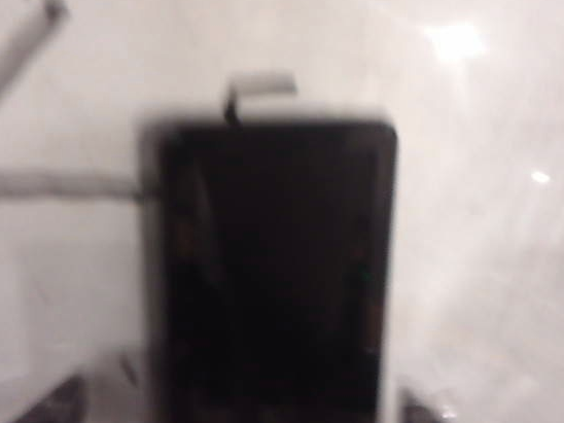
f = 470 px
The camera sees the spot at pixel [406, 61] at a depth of 12.7 cm.
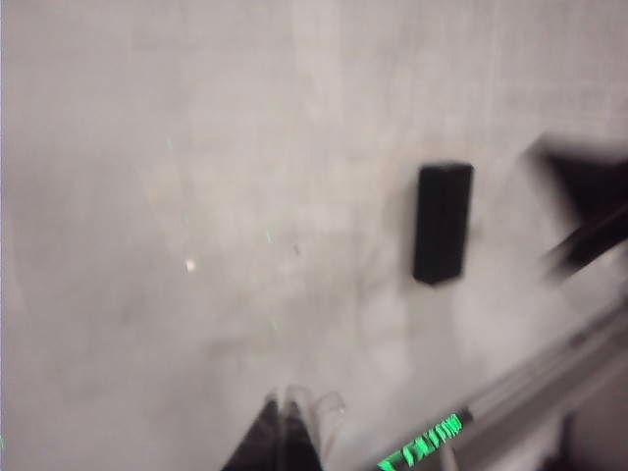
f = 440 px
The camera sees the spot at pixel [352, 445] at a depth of 50.4 cm.
